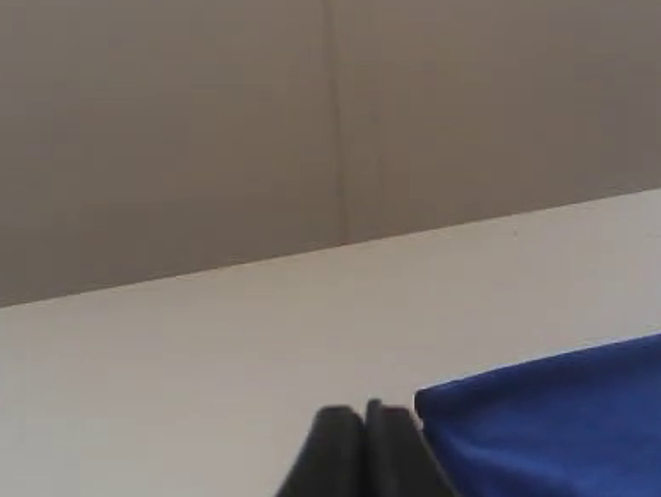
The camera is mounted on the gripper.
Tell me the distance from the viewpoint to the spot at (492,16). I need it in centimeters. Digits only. 98.3
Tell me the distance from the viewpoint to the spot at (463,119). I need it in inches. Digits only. 40.1
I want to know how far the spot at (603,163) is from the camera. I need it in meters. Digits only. 1.107
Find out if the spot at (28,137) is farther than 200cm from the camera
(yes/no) No.
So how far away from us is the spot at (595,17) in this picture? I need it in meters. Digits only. 1.025
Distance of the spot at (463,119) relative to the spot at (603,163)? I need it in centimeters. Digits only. 22.4
